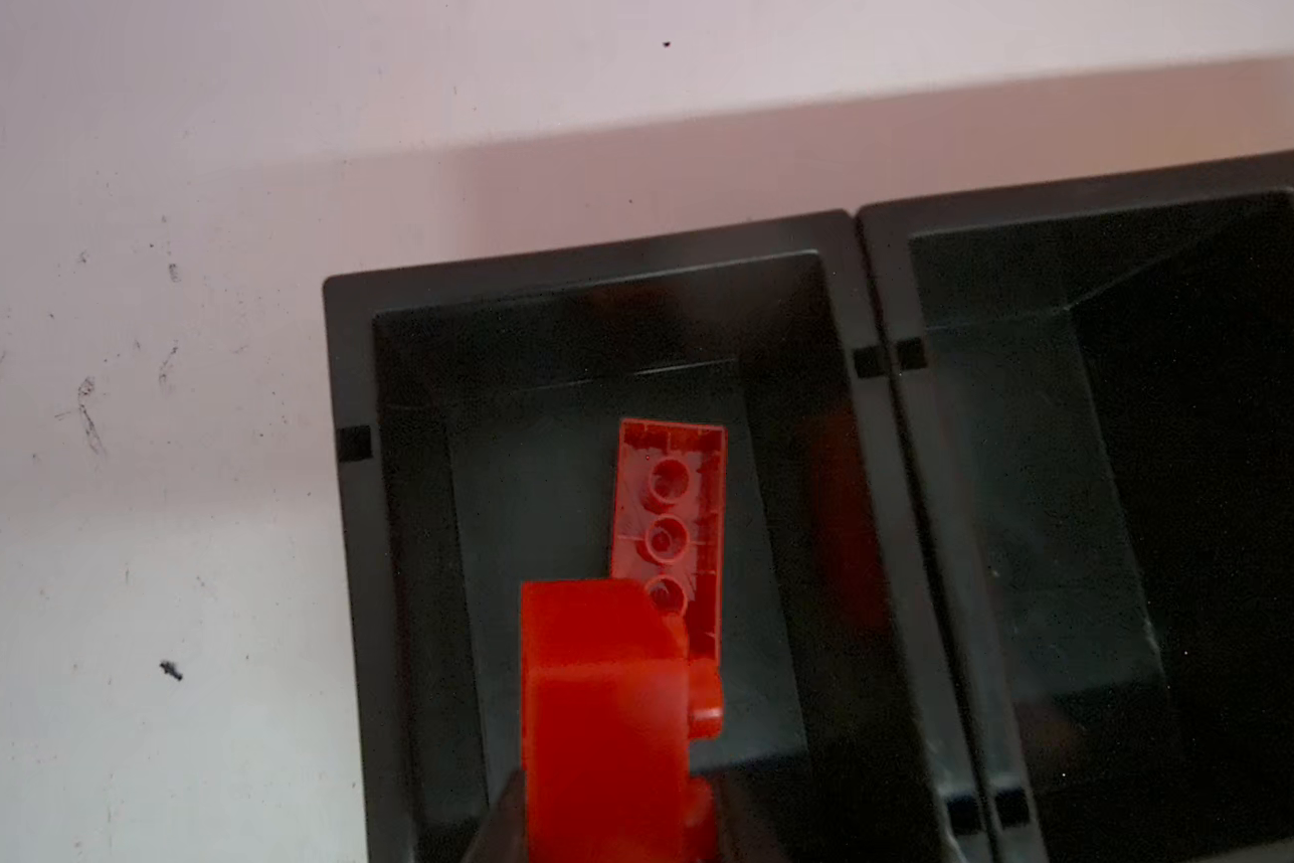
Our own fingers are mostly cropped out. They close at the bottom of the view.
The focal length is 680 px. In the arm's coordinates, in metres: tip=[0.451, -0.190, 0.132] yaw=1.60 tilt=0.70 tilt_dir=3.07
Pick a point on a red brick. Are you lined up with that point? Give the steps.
Red brick: at (598, 693)
Where the gripper would land if lowered vertically: (616, 822)
Gap right in the image ≈ -0.003 m
Gap up in the image ≈ 0.019 m
Image right, in the arm's axes = (cos(yaw), sin(yaw)) = (cos(1.60), sin(1.60)) = (-0.029, 1.000)
Image up, in the arm's axes = (-sin(yaw), cos(yaw)) = (-1.000, -0.029)
Move = gap right · image right + gap up · image up = -0.003 · (-0.029, 1.000) + 0.019 · (-1.000, -0.029) = (-0.019, -0.004) m
New position = tip + move = (0.451, -0.190) + (-0.019, -0.004) = (0.432, -0.194) m
Distance to move = √((-0.019)² + (-0.004)²) = 0.019 m
Lined up (within 0.02 m)? 0.019 < 0.02, so yes
